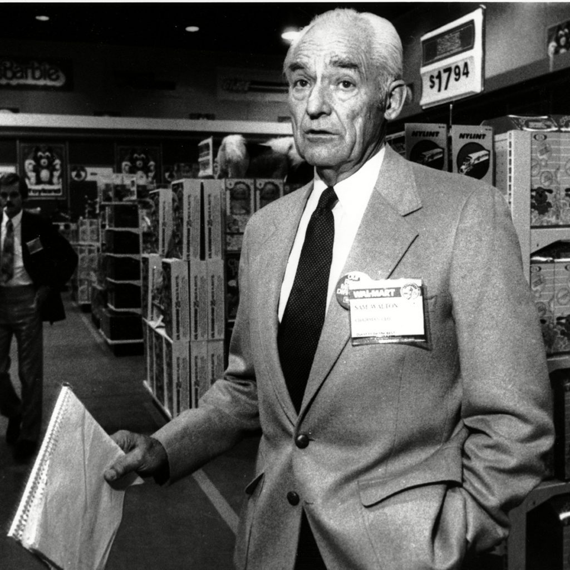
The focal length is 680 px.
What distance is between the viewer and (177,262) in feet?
17.2

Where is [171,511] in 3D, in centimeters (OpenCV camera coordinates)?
(-66, 133, 397)

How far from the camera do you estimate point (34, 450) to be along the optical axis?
16.0ft

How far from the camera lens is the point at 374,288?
120 cm

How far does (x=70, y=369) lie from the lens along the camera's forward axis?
7758mm

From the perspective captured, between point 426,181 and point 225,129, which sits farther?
point 225,129

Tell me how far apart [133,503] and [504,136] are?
121 inches

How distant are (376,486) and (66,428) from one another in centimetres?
53

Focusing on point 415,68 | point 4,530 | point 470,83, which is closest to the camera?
point 470,83

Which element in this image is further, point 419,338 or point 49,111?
point 49,111

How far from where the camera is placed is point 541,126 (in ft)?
7.36

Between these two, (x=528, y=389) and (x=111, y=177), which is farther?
(x=111, y=177)

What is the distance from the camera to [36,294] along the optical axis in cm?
491

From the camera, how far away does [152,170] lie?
15430 mm

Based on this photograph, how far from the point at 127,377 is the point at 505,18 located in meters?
6.02

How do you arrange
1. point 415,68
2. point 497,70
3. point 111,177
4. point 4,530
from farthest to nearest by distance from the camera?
point 111,177, point 415,68, point 497,70, point 4,530

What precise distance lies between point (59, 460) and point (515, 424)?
2.42 feet

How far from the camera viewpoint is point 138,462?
1316mm

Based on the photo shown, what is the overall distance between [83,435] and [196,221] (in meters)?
4.14

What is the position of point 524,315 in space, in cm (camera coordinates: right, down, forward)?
(40, 5, 114)

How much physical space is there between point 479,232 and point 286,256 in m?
0.39

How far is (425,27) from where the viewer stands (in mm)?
9812

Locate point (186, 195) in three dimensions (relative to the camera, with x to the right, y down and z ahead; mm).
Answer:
(-759, -691, 5219)
